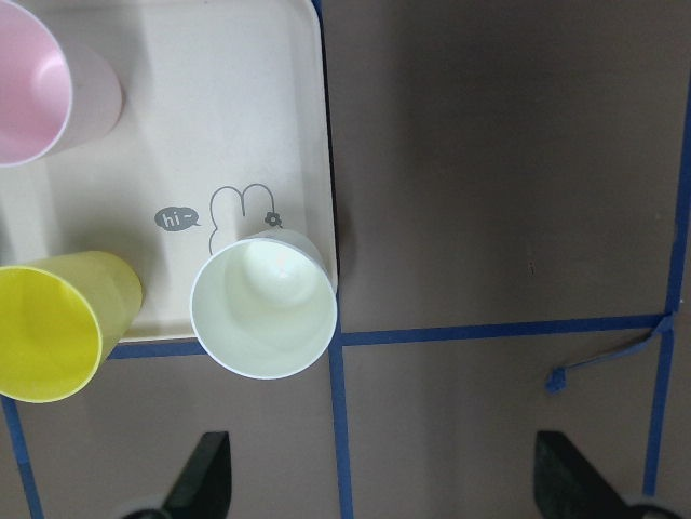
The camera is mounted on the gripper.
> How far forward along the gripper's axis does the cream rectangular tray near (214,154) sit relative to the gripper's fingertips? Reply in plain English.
The along-axis distance from the fingertips to the cream rectangular tray works out to 172 millimetres.
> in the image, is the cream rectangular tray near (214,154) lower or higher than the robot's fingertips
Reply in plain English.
In the image, the cream rectangular tray near (214,154) appears higher than the robot's fingertips.
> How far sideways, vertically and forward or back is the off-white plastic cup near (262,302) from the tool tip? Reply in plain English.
The move that takes the tool tip to the off-white plastic cup near (262,302), in its own frame, is 73 millimetres to the left, 8 millimetres up and 187 millimetres forward.
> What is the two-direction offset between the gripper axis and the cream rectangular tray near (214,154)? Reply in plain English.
To center the cream rectangular tray near (214,154) on the tool axis, the gripper moves 99 millimetres to the left and 107 millimetres up.
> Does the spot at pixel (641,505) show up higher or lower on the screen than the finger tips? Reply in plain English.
The spot at pixel (641,505) is lower in the photo.
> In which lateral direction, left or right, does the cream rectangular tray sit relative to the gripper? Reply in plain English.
The lateral correction needed for the cream rectangular tray is to the left.
